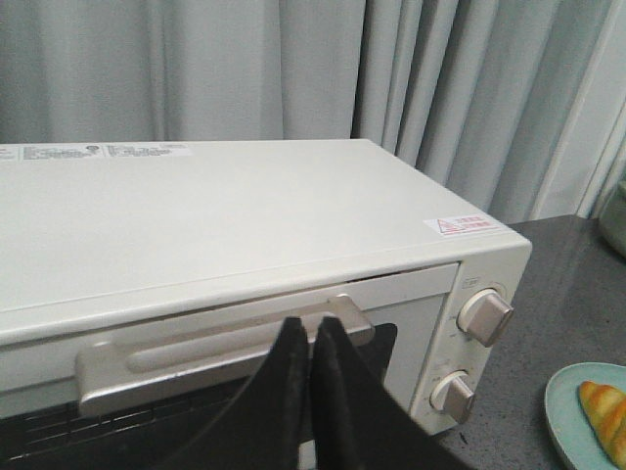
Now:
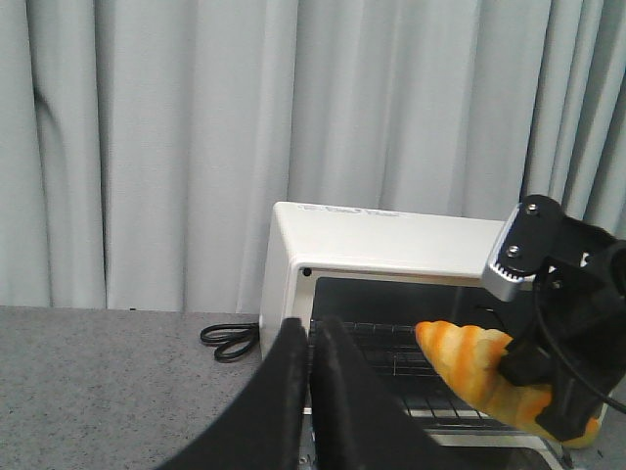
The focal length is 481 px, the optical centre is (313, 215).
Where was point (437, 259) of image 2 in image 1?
[208, 266]
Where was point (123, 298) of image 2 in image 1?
out of view
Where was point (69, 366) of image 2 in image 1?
out of view
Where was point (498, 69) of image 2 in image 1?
out of view
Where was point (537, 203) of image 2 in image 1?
moved
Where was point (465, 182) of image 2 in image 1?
[282, 77]
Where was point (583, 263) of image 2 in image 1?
moved
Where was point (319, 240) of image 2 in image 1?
out of view
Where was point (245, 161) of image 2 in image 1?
out of view
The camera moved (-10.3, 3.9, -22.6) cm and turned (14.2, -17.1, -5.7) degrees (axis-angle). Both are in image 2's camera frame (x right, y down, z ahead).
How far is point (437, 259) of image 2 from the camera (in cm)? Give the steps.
In image 1: (208, 266)
Lens distortion: small
With the camera's turn undone = (208, 266) rotated by (-14.2, 17.1, 5.7) degrees = (341, 386)
Disparity in y = 386 - 259 = 127 px
Pixels from centre = 386 - 215 = 171 px
Depth = (focal length * move down - pixels from centre * move ahead) / disparity = (481 * 3.9 - 171 * (-22.6)) / 127 = (1875.9 - (-3864.6)) / 127 = 5740.5 / 127 = 45.2 cm
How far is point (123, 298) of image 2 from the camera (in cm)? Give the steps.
In image 1: out of view, so can't triangulate
Depth by eye ≈ 69.1 cm
